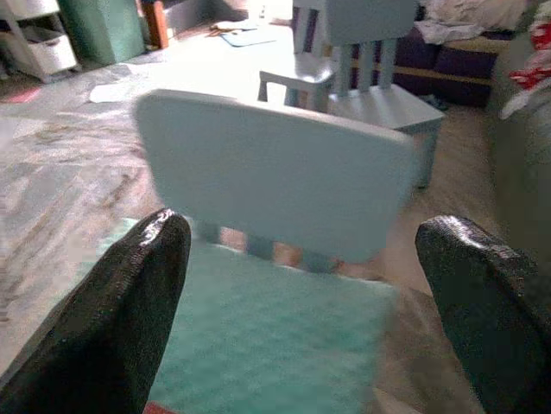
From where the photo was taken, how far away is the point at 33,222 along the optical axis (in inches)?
47.91

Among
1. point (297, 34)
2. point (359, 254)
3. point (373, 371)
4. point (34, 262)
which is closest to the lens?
point (373, 371)

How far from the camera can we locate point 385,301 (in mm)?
463

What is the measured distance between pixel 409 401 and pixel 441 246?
87.5 cm

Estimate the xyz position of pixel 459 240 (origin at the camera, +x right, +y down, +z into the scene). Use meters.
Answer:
(0.043, 0.008, 0.083)

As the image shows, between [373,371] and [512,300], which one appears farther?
[373,371]

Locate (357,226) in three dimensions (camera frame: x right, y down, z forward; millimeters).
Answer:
(104, 25, 453)

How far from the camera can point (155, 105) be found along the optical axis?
1.514 ft

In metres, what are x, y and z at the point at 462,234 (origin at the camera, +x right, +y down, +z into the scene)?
(0.045, 0.007, 0.085)

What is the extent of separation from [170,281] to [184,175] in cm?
44.1

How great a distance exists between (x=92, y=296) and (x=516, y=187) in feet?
3.76

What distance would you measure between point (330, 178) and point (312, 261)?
14.2 centimetres

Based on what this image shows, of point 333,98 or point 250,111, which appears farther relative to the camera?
point 333,98

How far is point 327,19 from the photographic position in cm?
108.1

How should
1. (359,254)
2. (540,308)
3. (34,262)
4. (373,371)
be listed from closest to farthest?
1. (540,308)
2. (373,371)
3. (359,254)
4. (34,262)

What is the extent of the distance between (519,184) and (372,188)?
2.509 feet

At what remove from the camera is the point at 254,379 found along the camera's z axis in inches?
14.53

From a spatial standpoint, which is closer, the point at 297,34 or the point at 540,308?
the point at 540,308

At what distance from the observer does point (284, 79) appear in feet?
4.64

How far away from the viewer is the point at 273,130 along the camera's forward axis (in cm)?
42.1

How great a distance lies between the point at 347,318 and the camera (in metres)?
0.43

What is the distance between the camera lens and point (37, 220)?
1.22 m

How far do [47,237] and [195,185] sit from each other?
926mm
